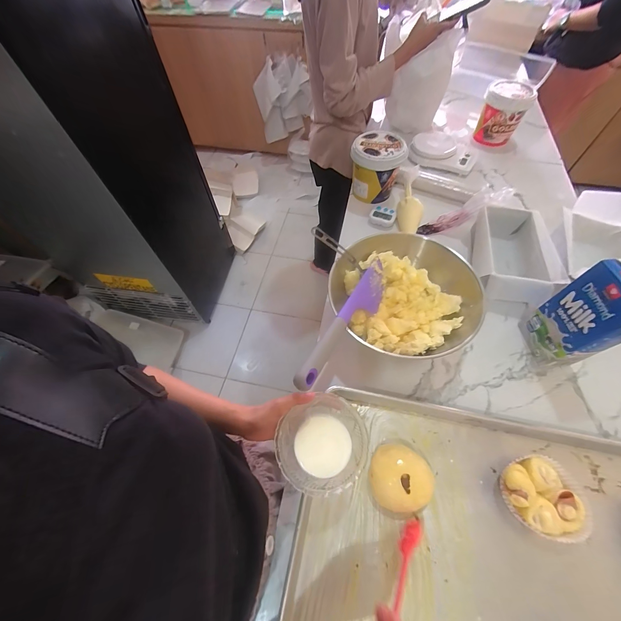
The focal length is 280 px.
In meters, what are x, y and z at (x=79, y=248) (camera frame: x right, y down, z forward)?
(-0.841, -0.226, 1.011)

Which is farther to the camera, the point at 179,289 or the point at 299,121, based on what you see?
the point at 299,121

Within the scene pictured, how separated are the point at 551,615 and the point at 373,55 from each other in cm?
111.2

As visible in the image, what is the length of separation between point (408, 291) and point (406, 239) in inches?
4.00

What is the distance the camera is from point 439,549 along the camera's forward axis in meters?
0.38

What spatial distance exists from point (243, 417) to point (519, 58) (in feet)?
5.76

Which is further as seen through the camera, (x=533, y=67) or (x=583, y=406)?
(x=533, y=67)

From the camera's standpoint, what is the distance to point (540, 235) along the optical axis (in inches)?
23.15

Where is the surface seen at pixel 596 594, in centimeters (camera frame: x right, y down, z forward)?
(37.1, 36.8, 36.0)

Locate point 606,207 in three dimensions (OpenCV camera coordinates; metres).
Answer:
(0.618, -0.216, 0.580)

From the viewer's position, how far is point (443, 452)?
44.3cm

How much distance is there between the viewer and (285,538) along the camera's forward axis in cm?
39.8

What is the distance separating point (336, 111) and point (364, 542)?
94.6cm

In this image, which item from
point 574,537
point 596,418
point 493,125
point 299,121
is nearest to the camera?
point 574,537

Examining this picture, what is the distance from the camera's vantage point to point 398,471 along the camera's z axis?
0.41 m

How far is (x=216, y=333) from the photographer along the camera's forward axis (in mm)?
1456

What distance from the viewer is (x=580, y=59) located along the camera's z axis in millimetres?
1192

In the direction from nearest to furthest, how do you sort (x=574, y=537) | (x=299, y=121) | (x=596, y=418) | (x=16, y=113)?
(x=574, y=537) < (x=596, y=418) < (x=16, y=113) < (x=299, y=121)

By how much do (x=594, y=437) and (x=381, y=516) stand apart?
0.36 metres

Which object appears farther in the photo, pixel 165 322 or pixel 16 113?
pixel 165 322

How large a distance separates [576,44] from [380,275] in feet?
5.11

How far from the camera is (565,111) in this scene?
1.28m

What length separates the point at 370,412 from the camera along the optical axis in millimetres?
476
